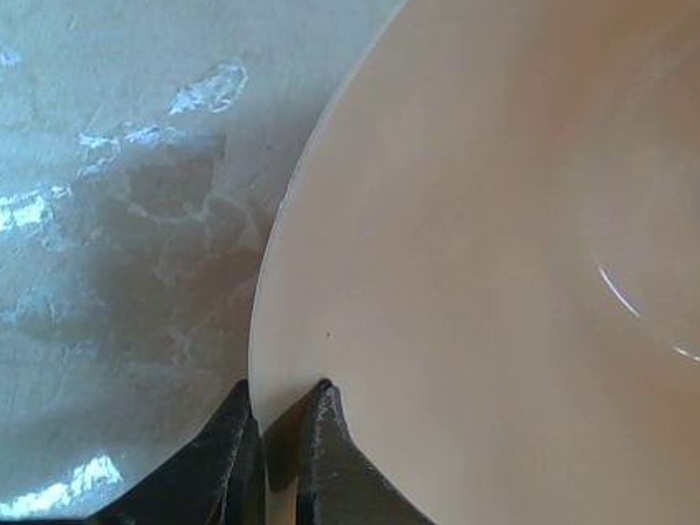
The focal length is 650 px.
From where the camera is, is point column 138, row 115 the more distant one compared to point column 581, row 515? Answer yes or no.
Yes.
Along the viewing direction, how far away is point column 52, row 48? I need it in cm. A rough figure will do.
19
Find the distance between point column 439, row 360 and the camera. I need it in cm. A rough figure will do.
16
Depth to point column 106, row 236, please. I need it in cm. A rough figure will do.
20
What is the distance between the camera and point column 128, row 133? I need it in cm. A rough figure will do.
21
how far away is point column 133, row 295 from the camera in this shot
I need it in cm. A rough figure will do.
20
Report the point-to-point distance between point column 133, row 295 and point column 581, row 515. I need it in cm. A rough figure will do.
15
